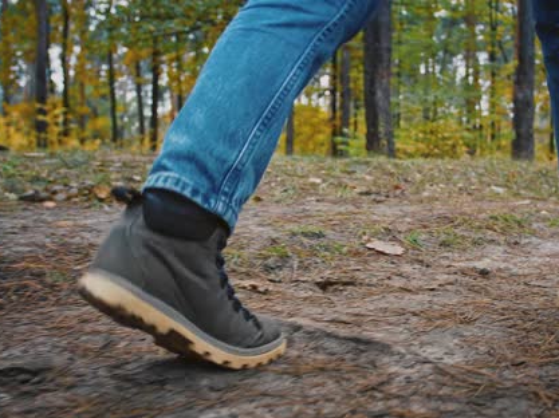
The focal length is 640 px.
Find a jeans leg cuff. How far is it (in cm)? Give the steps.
Location: (195, 196)
Opposite edges: (150, 174), (237, 216)
Size in pixels = √((237 − 150)² + (216 − 174)²) = 97 px
Real size ≈ 13.0 cm
Distance = focal length × real size / size in pixels = 640 × 13.0 / 97 = 85.8 cm
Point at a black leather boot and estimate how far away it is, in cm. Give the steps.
Location: (176, 284)
Opposite edges: (117, 225), (267, 362)
Size in pixels = √((267 − 117)² + (362 − 225)²) = 203 px
Real size ≈ 28.0 cm
Distance = focal length × real size / size in pixels = 640 × 28.0 / 203 = 88.3 cm
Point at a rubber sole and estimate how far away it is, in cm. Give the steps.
Location: (164, 326)
Opposite edges: (78, 286), (266, 363)
Size in pixels = √((266 − 78)² + (363 − 286)²) = 203 px
Real size ≈ 27.4 cm
Distance = focal length × real size / size in pixels = 640 × 27.4 / 203 = 86.4 cm
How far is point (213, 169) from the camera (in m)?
0.875
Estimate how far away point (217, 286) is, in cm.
91.8
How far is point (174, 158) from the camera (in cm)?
87.0
